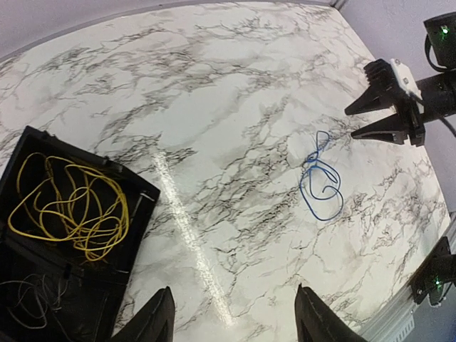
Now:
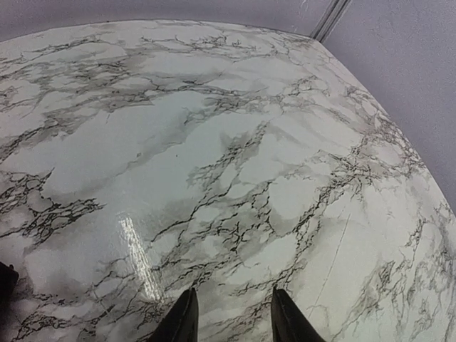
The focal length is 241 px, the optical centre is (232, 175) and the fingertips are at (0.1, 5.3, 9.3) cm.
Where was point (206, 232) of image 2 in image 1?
[252, 164]
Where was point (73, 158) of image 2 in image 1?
[173, 124]
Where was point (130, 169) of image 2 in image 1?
[209, 130]
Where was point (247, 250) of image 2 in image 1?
[274, 175]
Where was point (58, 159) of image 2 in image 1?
[163, 125]
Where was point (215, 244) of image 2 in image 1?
[257, 170]
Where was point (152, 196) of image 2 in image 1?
[223, 145]
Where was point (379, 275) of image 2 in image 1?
[353, 200]
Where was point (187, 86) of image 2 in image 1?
[236, 69]
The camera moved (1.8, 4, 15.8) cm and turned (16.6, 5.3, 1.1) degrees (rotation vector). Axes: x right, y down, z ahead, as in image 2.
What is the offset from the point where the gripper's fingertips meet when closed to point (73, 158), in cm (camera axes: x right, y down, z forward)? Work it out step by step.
Match in image 1: (173, 124)
Lens distortion: too large to triangulate
Depth by eye: about 17.2 cm
Right of the camera: about -13.4 cm
Down from the camera: about -1.5 cm
From the fingertips = (right, down, depth) - fingertips = (-13.4, -1.5, 17.2) - (0.1, 5.3, 9.3) = (-13.5, -6.8, 7.9) cm
Is that point where the fingertips would close? no
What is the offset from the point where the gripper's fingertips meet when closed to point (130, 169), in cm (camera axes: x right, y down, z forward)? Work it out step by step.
Match in image 1: (209, 130)
Lens distortion: too large to triangulate
Depth by eye: about 18.7 cm
Right of the camera: about -8.4 cm
Down from the camera: about -0.5 cm
From the fingertips = (right, down, depth) - fingertips = (-8.4, -0.5, 18.7) - (0.1, 5.3, 9.3) = (-8.5, -5.8, 9.4) cm
Is that point where the fingertips would close? no
